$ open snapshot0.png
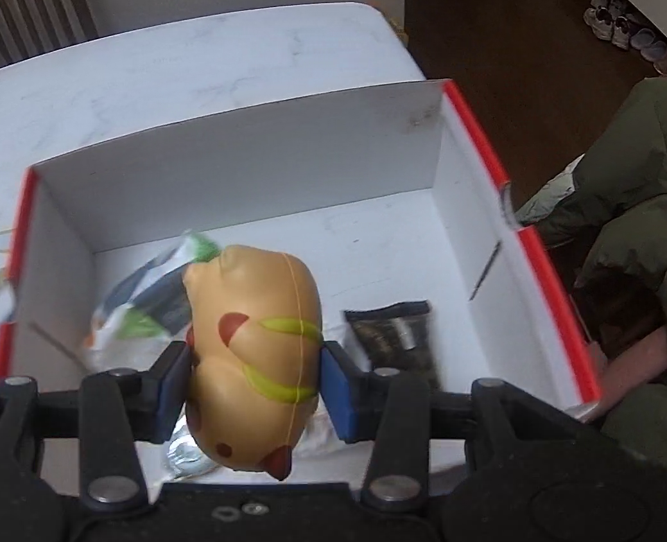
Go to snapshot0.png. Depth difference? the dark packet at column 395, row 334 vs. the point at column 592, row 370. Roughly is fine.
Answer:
The gap is 93 mm.
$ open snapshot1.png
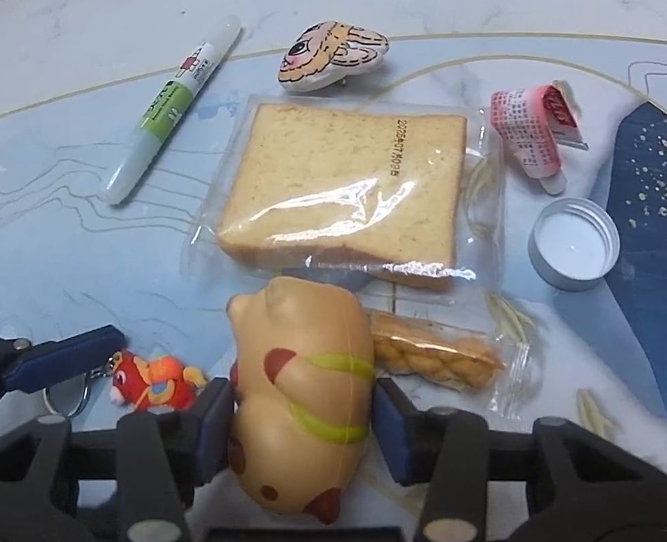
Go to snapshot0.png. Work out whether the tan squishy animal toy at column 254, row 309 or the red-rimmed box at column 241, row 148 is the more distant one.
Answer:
The red-rimmed box sits farther back.
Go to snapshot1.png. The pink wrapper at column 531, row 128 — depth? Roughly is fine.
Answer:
Around 195 mm.
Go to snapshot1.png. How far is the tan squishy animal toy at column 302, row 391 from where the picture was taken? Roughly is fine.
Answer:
125 mm from the camera.
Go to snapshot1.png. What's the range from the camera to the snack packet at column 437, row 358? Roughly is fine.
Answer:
Its depth is about 185 mm.
